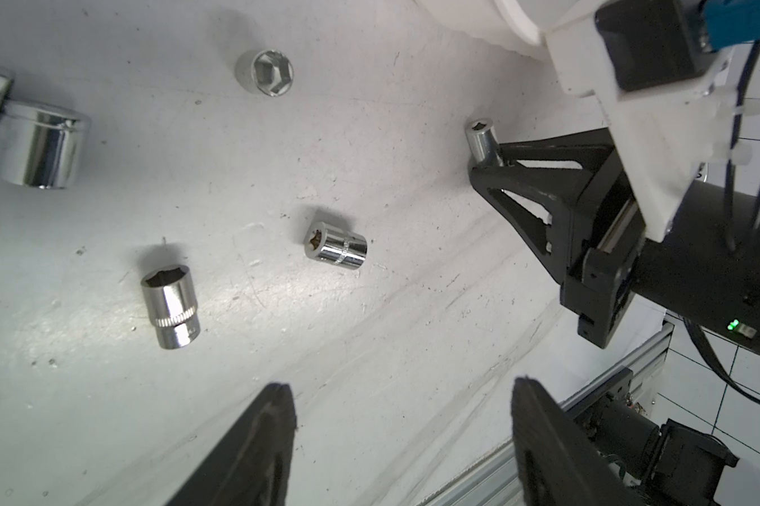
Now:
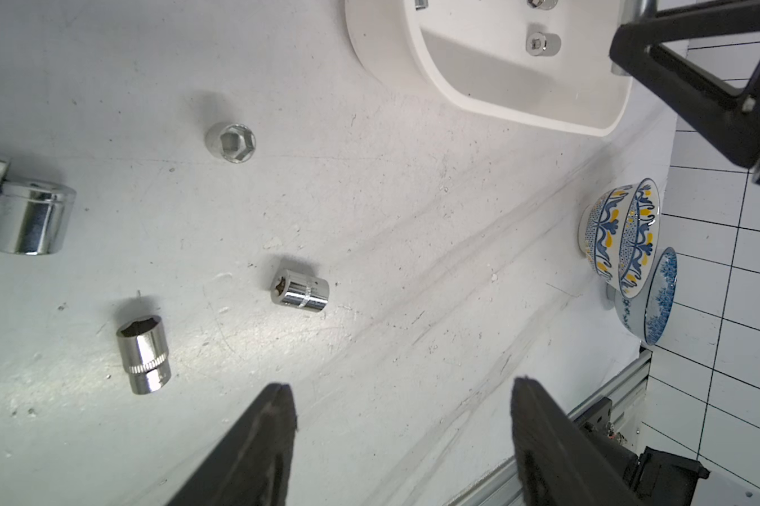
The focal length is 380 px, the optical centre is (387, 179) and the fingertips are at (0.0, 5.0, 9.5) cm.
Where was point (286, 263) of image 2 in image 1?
[320, 215]
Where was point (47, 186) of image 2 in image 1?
[56, 110]
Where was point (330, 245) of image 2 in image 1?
[367, 198]
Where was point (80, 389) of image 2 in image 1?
[104, 340]
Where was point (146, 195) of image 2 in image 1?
[170, 130]
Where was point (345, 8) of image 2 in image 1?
out of view
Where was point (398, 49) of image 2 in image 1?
out of view
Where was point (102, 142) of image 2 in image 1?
[119, 64]
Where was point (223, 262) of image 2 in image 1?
[255, 210]
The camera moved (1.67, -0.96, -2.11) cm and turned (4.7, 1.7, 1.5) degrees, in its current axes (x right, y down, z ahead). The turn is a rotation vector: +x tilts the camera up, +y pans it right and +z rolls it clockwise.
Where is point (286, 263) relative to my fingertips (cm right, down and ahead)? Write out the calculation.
Same point in image 1: (320, 215)
Lens distortion: small
With the camera's turn undone = (320, 215) rotated by (-4.7, -1.7, -1.5) degrees = (309, 249)
Shift in x = 309 - 286 = 23 px
Pixels from centre = 309 - 387 = -78 px
Depth = (focal length × move right - pixels from centre × move ahead) / shift = (380 × 1.67 - (-78) × (-2.11)) / 23 = (634.6 - 164.58) / 23 = 470.02 / 23 = 20.4 cm
Right of the camera ≈ -5.4 cm
Down from the camera ≈ 4.3 cm
From the fingertips = (right, down, depth) - fingertips = (-5.4, 4.3, 20.4) - (0.0, 5.0, 9.5) = (-5.4, -0.7, 10.9) cm
Between the fingers? no
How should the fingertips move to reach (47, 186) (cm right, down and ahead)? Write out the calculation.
Same point in image 1: (56, 110)
Lens distortion: small, but non-square pixels can throw off triangulation
Estimated depth ≈ 12.7 cm
Right of the camera = (x - centre x) × depth / focal length = (47 - 387) × 12.7 / 380 = -11.4 cm
Down from the camera = (y - centre y) × depth / focal length = (186 - 179) × 12.7 / 380 = 0.2 cm
From the fingertips = (right, down, depth) - fingertips = (-11.4, 0.2, 12.7) - (0.0, 5.0, 9.5) = (-11.4, -4.8, 3.2) cm
Between the fingers? no
